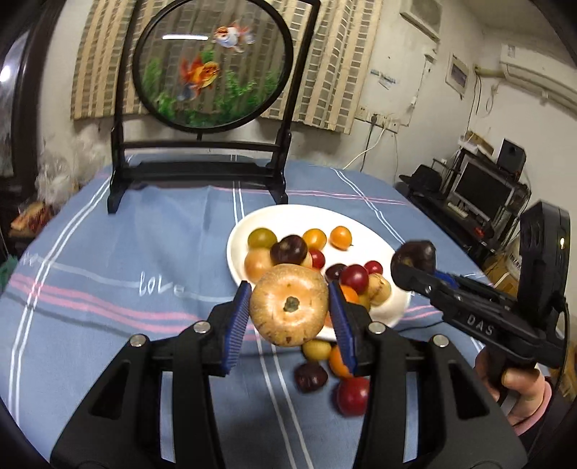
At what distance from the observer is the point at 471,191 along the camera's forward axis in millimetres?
1127

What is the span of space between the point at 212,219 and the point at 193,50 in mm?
310

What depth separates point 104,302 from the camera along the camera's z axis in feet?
0.564

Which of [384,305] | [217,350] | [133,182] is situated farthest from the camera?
[133,182]

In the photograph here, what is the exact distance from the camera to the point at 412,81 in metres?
0.979

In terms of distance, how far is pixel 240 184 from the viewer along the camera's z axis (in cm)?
49.2

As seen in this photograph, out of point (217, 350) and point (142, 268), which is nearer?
point (217, 350)

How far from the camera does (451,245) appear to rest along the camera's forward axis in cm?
45.9

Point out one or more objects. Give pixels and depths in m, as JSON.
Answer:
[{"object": "white plate", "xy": [252, 220], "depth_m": 0.326}, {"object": "blue striped cloth", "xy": [108, 252], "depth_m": 0.231}, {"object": "tan speckled round fruit", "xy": [288, 305], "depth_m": 0.105}, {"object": "black stand", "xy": [198, 173], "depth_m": 0.407}]

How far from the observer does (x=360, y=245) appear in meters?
0.365

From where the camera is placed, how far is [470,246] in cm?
83.2

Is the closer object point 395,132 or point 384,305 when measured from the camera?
point 384,305

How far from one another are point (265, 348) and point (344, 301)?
0.139m

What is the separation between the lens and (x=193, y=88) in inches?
12.31

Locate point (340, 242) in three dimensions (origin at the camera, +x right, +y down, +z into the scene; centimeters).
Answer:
(8.2, 2.1, 34.1)

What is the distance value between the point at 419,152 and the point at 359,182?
102.3cm

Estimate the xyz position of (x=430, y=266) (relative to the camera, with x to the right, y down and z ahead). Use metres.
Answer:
(0.123, 0.032, 0.162)

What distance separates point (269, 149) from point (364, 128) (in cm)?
92.1
